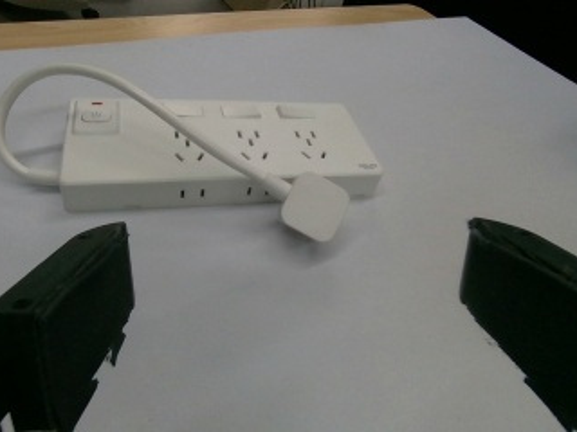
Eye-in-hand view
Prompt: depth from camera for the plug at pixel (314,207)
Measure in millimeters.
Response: 236 mm

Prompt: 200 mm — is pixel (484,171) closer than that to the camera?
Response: nope

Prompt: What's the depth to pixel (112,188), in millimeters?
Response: 227 mm

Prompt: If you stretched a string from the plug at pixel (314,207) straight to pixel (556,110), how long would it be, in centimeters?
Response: 39.9 cm

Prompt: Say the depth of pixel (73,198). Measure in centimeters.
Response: 22.4 cm

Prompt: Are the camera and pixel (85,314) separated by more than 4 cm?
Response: yep

